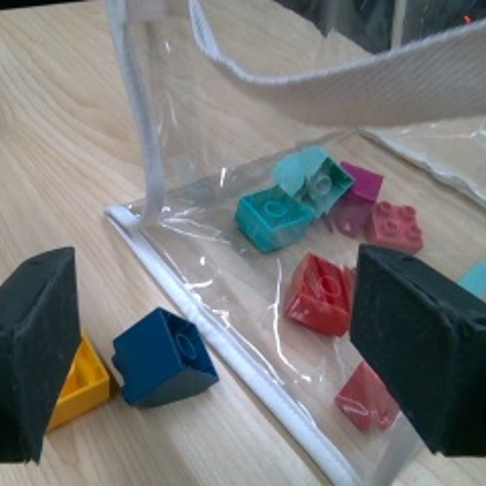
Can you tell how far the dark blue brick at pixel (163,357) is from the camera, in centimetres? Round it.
18
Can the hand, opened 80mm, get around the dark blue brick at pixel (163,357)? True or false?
True.
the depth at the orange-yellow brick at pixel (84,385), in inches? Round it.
7
